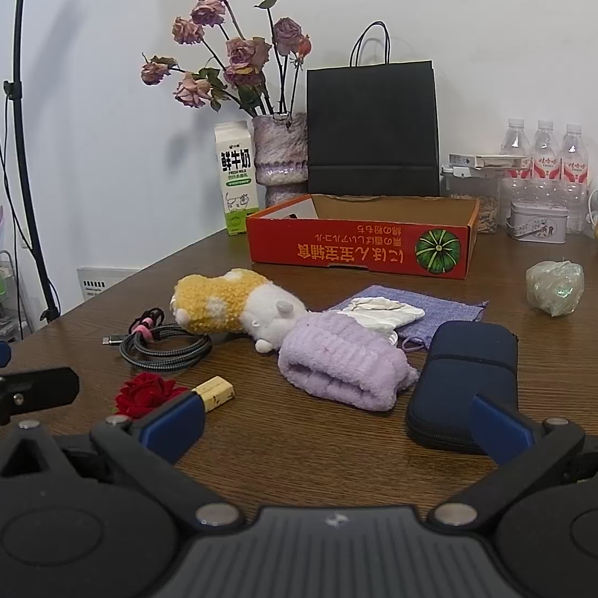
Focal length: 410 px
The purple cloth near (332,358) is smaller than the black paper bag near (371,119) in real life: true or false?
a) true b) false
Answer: a
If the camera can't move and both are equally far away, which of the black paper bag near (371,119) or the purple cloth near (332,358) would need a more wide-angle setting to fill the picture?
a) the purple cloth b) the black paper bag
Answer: b
